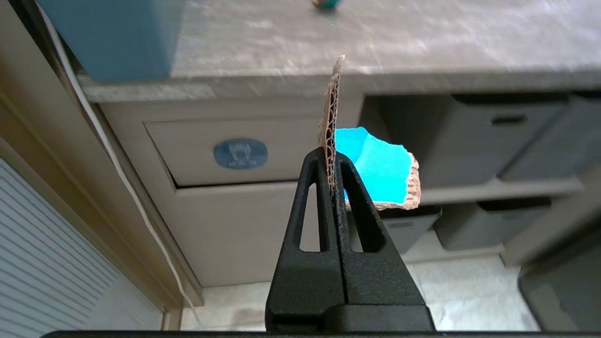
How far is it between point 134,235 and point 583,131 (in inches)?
40.01

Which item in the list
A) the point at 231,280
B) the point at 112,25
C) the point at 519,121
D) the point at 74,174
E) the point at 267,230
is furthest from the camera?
the point at 231,280

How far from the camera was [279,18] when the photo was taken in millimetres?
502

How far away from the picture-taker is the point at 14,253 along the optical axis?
39.6 centimetres

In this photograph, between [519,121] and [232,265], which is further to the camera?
[232,265]

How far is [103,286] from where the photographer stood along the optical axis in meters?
0.595

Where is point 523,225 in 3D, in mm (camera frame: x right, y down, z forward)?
(751, 182, 1025)

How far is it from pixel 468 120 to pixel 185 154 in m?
0.550

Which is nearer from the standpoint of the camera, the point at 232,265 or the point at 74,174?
the point at 74,174

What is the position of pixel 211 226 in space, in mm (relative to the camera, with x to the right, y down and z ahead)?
(-215, 132, 746)

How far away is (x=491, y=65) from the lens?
17.51 inches

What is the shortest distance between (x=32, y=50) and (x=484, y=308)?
1.330 m

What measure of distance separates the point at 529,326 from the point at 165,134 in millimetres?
1275

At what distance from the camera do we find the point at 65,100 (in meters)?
0.379

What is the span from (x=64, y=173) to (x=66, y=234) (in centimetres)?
10.8

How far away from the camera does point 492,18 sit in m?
0.552

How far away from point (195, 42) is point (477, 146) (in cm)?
61.1

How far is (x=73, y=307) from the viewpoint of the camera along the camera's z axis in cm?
50.1

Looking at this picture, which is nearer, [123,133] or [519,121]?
[123,133]

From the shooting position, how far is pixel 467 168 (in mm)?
755

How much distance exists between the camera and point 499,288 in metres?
1.112

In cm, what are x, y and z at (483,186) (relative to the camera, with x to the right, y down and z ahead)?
(50.1, 4.1, 83.8)

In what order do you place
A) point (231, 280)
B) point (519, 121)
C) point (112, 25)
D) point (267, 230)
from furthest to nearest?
point (231, 280), point (267, 230), point (519, 121), point (112, 25)
